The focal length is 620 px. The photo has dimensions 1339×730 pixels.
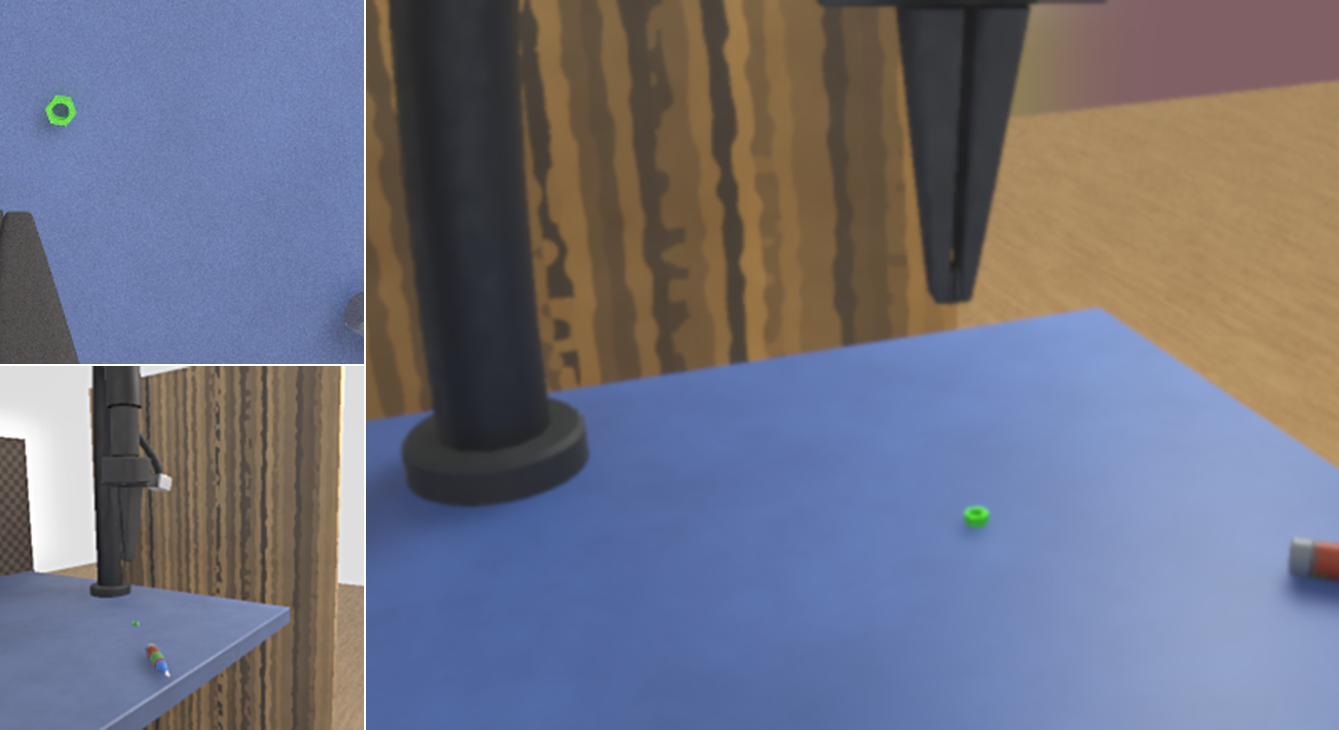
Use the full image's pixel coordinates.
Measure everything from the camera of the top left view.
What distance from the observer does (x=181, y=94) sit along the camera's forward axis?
22.6cm

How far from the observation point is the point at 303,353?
0.27 meters

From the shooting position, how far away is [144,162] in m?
0.23

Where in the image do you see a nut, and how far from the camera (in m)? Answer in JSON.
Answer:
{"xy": [60, 119], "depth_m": 0.218}

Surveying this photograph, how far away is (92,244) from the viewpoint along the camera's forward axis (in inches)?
9.49

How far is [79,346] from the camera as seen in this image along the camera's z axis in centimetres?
25.5

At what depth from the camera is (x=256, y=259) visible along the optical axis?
25.3cm
